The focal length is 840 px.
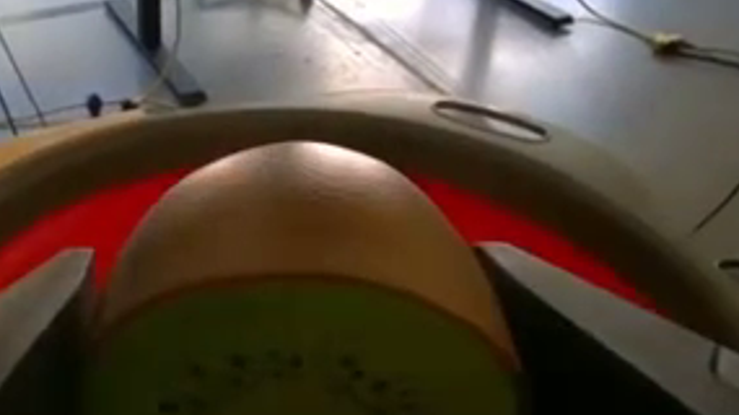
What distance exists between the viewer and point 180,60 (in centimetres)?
249.8

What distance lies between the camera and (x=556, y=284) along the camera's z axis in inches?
3.87

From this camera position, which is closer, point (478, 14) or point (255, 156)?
point (255, 156)

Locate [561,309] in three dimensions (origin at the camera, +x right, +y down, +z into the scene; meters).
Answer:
(0.019, 0.010, 0.090)

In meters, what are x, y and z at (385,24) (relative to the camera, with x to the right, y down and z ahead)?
(0.047, -0.618, 2.849)

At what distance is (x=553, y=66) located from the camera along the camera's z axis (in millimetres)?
2724

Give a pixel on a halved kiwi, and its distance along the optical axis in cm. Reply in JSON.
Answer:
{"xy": [296, 346], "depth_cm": 8.5}

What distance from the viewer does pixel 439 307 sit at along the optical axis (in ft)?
0.272

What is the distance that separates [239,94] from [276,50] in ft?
1.034

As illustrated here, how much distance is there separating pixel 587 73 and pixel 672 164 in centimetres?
49.0

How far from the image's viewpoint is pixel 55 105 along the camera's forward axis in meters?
2.246

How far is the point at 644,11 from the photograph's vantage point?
3119mm

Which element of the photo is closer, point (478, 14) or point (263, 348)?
point (263, 348)

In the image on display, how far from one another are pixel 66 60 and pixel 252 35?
614mm

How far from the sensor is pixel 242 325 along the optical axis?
82 millimetres

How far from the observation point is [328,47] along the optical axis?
2684mm

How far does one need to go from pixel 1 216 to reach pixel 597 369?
174 mm
